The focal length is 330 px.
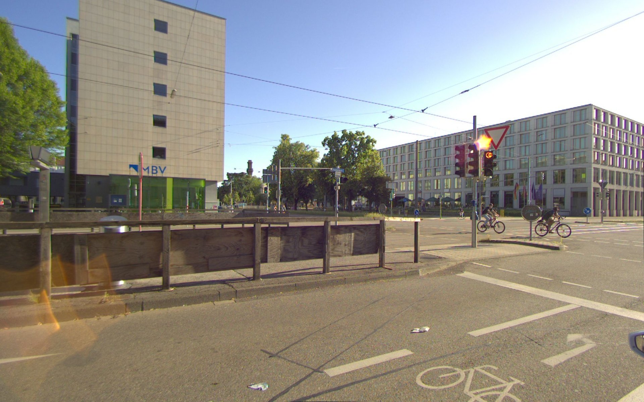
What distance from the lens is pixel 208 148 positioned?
3831 centimetres

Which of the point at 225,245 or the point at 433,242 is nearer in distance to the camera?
the point at 225,245

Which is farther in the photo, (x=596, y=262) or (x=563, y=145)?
(x=563, y=145)

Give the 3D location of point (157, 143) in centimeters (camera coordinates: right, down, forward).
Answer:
(-1802, -622, 3570)

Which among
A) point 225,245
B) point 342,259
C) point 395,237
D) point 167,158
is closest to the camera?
point 225,245

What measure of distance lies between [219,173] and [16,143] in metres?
17.9

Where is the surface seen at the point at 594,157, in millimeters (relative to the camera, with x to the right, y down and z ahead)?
(58519, -9464, 71573)

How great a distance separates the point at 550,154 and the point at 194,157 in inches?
3045

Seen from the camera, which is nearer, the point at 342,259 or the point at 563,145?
the point at 342,259

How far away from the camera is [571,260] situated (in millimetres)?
8874

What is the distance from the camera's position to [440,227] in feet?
67.2

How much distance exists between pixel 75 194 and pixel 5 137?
26945mm

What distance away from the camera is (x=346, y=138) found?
6862 cm

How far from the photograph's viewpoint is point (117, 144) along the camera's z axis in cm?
3378

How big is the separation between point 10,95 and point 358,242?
27.3 meters

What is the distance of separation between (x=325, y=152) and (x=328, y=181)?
6674mm

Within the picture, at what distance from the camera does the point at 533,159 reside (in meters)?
79.3

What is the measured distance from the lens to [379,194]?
58.3m

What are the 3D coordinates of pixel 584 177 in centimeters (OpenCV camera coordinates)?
(5527, -534, 7013)

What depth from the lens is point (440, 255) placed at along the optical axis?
9255 millimetres

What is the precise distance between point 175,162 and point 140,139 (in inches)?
160

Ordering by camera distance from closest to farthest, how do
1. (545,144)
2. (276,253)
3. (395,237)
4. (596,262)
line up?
(276,253) < (596,262) < (395,237) < (545,144)

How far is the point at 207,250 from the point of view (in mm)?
5410
